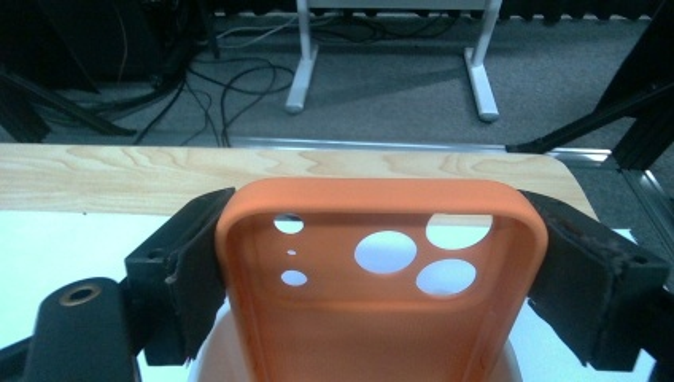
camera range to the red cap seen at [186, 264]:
not in the image
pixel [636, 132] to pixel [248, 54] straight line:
1.55 m
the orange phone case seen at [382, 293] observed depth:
0.09 m
